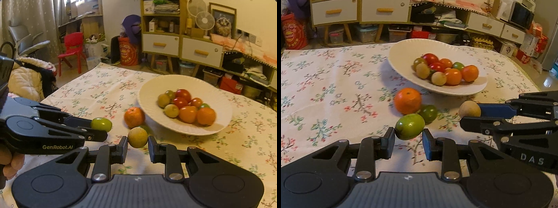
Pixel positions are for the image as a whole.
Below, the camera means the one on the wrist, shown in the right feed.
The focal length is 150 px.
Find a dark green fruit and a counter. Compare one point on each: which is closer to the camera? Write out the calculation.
Dark green fruit: pixel (428, 112), depth ≈ 21.9 cm
Counter: pixel (312, 88), depth ≈ 24.6 cm
Depths: 21.9 < 24.6
Closer to the camera: dark green fruit
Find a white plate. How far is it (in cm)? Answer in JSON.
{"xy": [400, 54], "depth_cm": 30.8}
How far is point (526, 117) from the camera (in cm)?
25.1
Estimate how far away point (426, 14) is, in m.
1.053
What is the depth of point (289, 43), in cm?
93.0
